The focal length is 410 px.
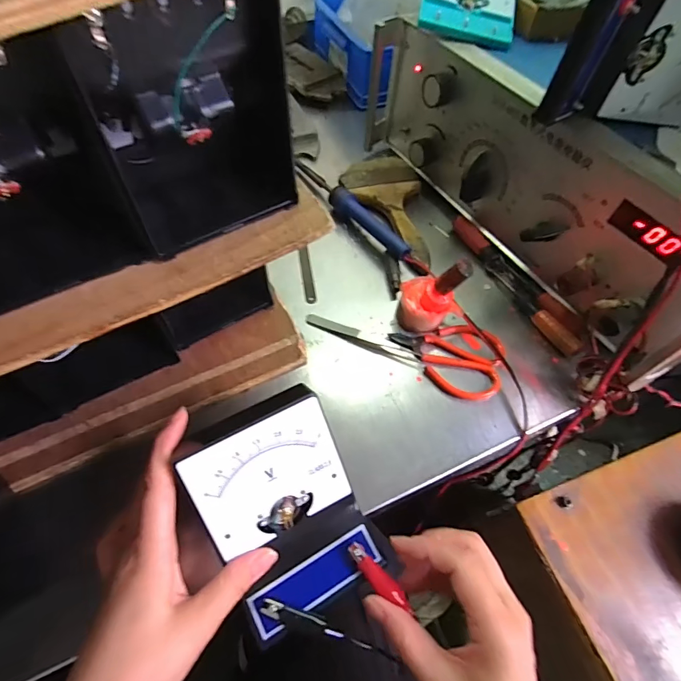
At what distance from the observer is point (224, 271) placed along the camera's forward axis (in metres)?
0.247

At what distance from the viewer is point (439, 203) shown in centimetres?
52.5

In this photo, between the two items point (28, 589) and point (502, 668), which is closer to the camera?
point (502, 668)

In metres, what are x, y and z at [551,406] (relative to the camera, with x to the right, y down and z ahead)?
(0.195, 0.061, 0.379)

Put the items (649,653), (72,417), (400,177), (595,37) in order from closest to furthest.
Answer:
(595,37), (72,417), (649,653), (400,177)

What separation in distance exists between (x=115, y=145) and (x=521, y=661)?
38.4cm

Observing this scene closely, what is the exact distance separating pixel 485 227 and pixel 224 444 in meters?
0.383

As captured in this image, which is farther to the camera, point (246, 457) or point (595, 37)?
point (595, 37)

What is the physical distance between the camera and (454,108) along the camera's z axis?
17.30 inches

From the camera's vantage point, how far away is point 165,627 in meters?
0.213

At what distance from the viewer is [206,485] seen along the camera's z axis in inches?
9.66

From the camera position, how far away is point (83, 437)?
328 millimetres

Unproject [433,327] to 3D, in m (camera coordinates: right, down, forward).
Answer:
(0.091, -0.013, 0.397)

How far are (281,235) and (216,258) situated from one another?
1.69 inches

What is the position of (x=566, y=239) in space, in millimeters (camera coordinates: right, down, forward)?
(218, -98, 394)

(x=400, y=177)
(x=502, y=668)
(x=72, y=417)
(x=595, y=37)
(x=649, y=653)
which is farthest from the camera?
(x=400, y=177)

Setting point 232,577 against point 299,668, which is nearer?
point 232,577

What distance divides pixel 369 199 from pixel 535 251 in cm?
19.9

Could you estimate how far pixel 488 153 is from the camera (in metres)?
0.428

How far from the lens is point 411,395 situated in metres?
0.369

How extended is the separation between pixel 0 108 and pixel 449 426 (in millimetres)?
350

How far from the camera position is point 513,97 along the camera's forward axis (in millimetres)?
377

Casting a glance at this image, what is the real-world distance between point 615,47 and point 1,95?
0.391 meters
